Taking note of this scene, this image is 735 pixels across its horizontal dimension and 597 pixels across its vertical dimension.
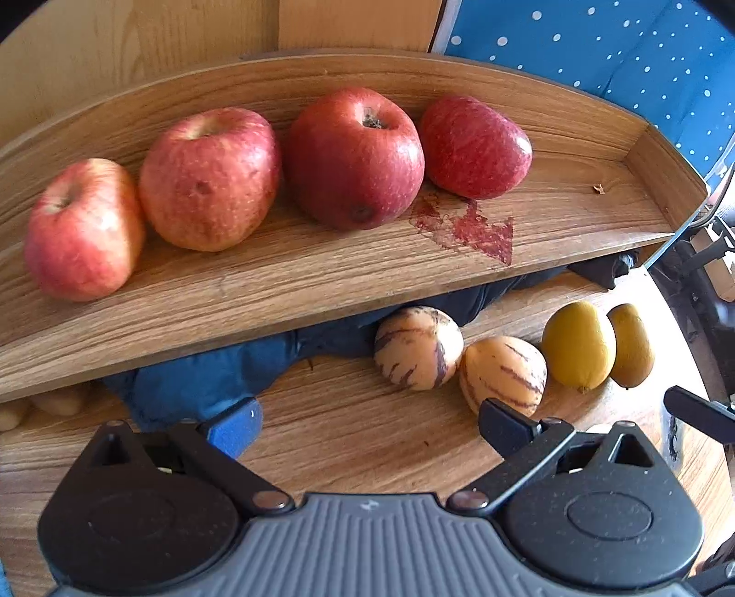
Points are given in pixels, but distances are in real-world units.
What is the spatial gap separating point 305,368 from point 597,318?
0.605 feet

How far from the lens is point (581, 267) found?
0.261 m

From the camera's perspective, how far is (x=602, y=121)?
0.214 m

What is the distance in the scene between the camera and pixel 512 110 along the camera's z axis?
189mm

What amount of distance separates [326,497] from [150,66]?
197 mm

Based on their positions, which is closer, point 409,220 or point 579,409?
point 409,220

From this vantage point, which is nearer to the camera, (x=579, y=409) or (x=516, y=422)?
(x=516, y=422)

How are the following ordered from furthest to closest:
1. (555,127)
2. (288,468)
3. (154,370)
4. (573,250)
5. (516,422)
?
(555,127) → (573,250) → (288,468) → (154,370) → (516,422)

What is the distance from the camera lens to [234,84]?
0.124m

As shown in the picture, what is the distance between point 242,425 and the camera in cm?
11.5

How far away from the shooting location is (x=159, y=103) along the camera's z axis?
11.4 cm

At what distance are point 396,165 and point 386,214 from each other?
22 millimetres

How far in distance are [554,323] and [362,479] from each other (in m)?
0.153

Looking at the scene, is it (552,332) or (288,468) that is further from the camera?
(552,332)

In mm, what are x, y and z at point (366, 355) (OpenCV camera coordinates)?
(-2, 22, 200)

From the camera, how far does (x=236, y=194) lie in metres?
0.113

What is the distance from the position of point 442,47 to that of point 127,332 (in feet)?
0.730

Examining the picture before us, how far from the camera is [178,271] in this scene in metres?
0.136

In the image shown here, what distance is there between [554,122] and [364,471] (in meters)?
0.280

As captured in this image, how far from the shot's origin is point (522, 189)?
0.204 metres

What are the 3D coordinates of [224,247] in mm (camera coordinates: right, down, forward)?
(-61, -30, 133)

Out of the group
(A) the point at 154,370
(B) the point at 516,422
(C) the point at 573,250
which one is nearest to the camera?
(B) the point at 516,422

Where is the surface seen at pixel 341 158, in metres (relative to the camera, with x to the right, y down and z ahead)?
(-0.011, -0.062, 0.123)
